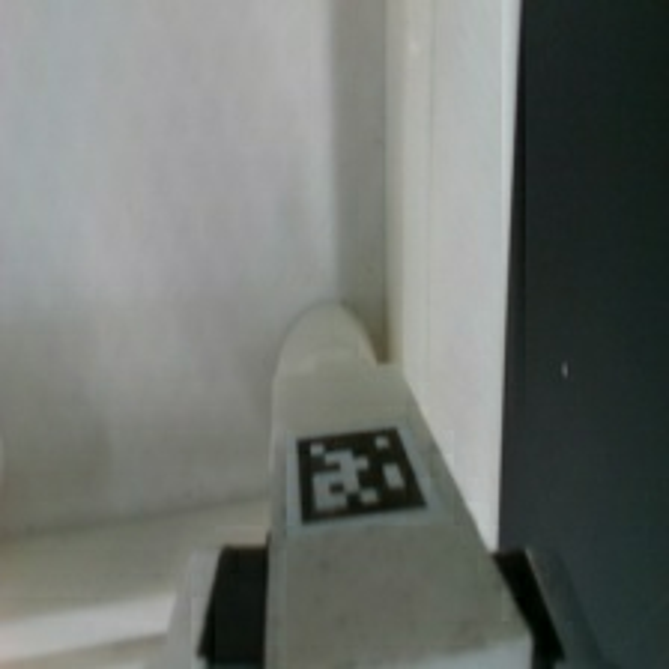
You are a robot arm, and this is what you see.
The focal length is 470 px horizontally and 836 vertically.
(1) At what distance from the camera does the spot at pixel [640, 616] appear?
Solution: Roughly 0.182 metres
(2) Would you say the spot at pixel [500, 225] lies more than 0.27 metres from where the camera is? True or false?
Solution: False
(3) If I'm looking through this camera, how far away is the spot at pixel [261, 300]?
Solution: Roughly 0.142 metres
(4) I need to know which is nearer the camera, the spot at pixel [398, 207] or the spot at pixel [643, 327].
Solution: The spot at pixel [398, 207]
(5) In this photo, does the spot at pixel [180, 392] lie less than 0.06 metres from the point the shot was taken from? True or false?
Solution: False
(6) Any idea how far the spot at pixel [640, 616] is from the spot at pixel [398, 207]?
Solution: Roughly 0.141 metres
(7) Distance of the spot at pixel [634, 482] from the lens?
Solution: Roughly 0.171 metres
